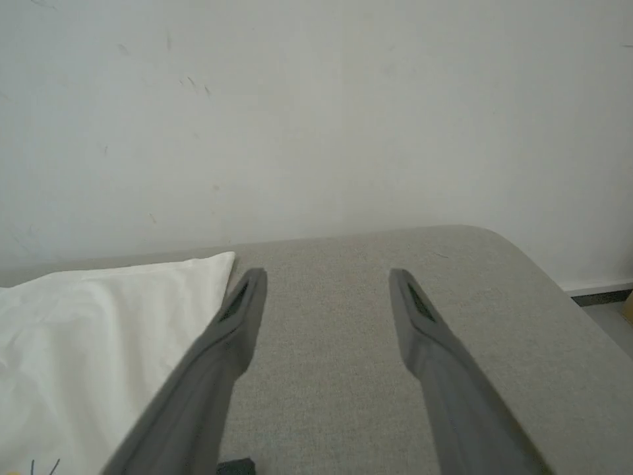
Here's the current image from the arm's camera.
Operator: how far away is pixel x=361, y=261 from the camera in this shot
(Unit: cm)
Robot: 42 cm
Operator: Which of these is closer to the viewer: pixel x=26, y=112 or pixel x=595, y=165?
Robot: pixel x=26, y=112
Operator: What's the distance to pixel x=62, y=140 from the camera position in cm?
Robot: 50 cm
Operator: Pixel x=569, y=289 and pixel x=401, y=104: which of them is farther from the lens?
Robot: pixel x=569, y=289
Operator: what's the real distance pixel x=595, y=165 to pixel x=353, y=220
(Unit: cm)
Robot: 46 cm
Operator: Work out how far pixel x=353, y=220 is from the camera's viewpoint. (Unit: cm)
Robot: 61 cm
